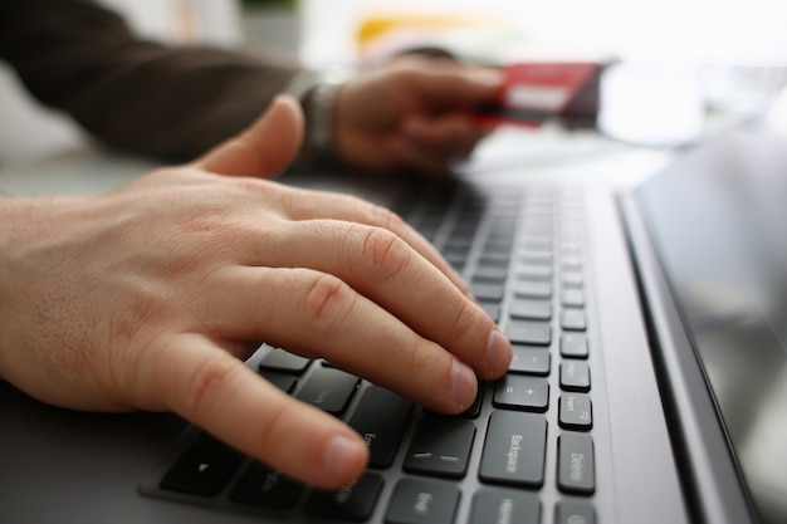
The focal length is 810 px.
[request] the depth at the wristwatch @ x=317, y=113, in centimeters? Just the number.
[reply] 46.5
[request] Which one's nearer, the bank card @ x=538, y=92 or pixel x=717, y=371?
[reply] pixel x=717, y=371
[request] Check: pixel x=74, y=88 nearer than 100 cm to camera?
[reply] yes
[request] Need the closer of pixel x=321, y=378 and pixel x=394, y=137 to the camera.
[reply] pixel x=321, y=378
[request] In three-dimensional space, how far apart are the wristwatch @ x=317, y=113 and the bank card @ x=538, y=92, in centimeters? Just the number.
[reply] 12.5
